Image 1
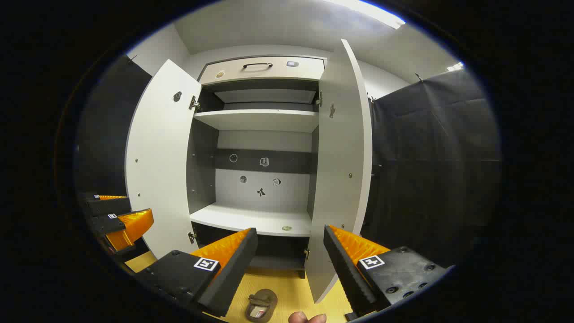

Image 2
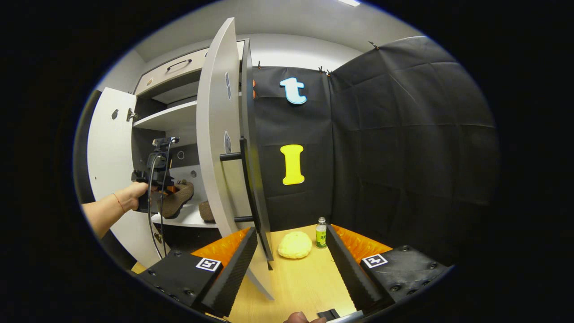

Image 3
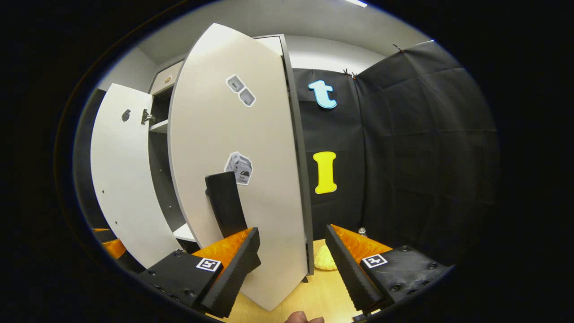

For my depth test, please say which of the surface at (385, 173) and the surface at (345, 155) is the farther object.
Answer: The surface at (345, 155)
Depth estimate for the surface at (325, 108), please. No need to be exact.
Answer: 99 cm
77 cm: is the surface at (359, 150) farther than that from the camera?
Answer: Yes
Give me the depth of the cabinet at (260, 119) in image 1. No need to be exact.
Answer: 53 cm
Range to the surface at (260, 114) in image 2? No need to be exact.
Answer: 99 cm
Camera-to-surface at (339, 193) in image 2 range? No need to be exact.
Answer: 113 cm
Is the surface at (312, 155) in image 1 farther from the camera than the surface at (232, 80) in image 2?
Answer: Yes
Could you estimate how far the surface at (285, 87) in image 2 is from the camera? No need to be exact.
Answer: 102 cm
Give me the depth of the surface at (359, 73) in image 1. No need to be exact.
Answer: 18 cm
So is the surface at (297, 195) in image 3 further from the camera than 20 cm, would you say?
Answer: Yes
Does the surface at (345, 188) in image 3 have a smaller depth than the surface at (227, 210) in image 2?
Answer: No
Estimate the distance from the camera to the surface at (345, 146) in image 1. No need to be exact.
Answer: 25 cm
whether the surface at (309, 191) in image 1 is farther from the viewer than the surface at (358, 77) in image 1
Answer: Yes
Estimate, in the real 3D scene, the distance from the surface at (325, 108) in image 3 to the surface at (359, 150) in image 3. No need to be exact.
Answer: 46 cm
